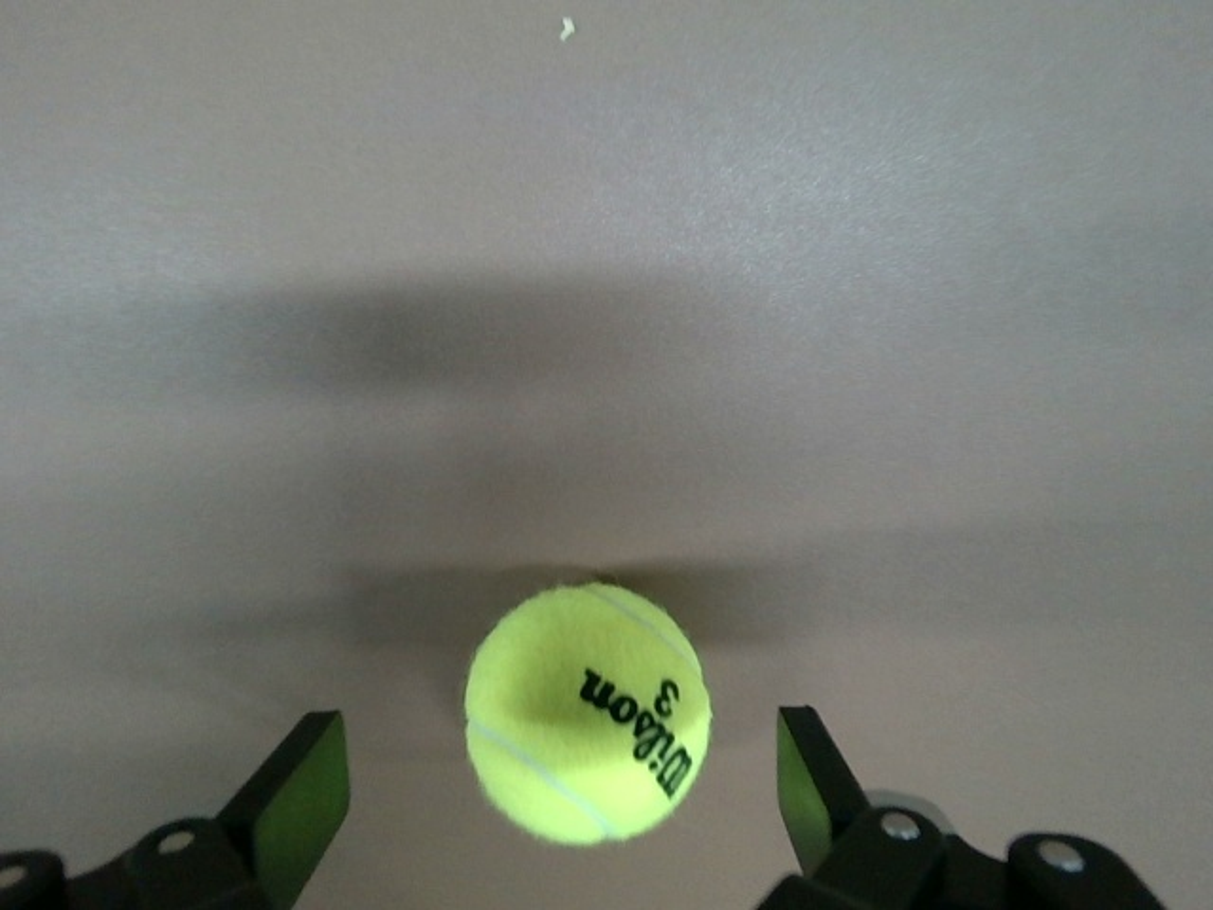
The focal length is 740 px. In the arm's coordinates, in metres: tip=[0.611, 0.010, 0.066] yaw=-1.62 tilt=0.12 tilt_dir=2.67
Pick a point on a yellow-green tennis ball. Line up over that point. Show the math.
Yellow-green tennis ball: at (588, 706)
Going straight down, the gripper lands at: (569, 686)
Offset right in the image ≈ 0.005 m
Offset up in the image ≈ -0.004 m
Image right, in the arm's axes = (cos(yaw), sin(yaw)) = (cos(-1.62), sin(-1.62)) = (-0.049, -0.999)
Image up, in the arm's axes = (-sin(yaw), cos(yaw)) = (0.999, -0.049)
Move = offset right × image right + offset up × image up = 0.005 × (-0.049, -0.999) + (-0.004) × (0.999, -0.049) = (-0.004, -0.005) m
Goal = tip + move = (0.611, 0.010) + (-0.004, -0.005) = (0.607, 0.005) m
Distance to move = √((-0.004)² + (-0.005)²) = 0.006 m
Already lined up (within 0.02 m)? 0.006 < 0.02, so yes
